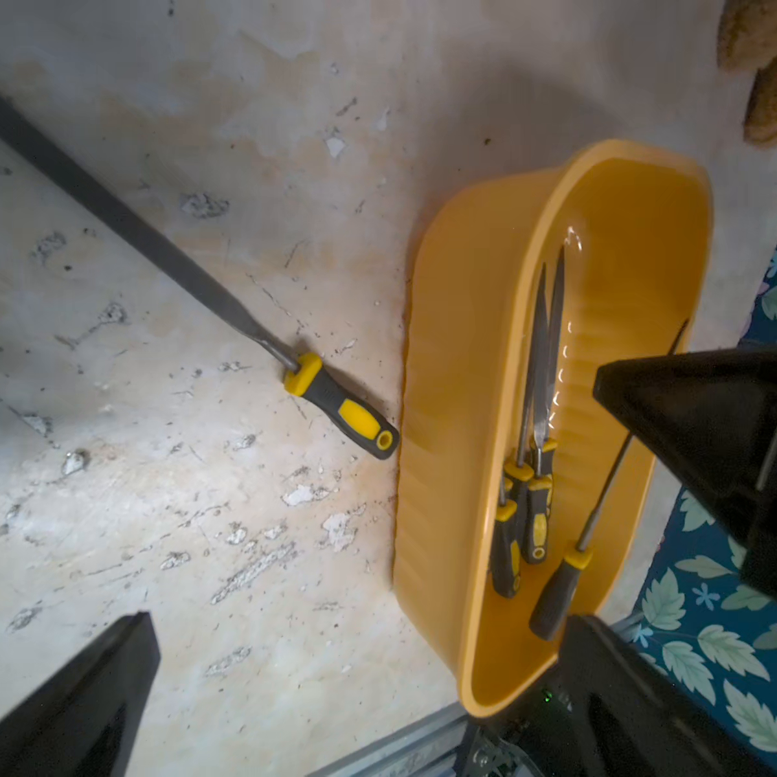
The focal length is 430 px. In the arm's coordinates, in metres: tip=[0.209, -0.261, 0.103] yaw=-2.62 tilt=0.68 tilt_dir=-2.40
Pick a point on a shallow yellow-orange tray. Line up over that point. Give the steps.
Shallow yellow-orange tray: at (465, 309)
Where the gripper would land: (218, 467)
Error right in the image ≈ 0.083 m
Error up in the image ≈ 0.053 m
Image right, in the arm's axes = (cos(yaw), sin(yaw)) = (cos(-2.62), sin(-2.62)) = (-0.867, -0.498)
Image up, in the arm's axes = (-sin(yaw), cos(yaw)) = (0.498, -0.867)
Move = error right × image right + error up × image up = 0.083 × (-0.867, -0.498) + 0.053 × (0.498, -0.867) = (-0.046, -0.087) m
New position = tip + move = (0.209, -0.261) + (-0.046, -0.087) = (0.163, -0.348) m
Distance to move = √((-0.046)² + (-0.087)²) = 0.098 m
Lined up before the move (within 0.02 m)? 0.098 ≥ 0.02, so no
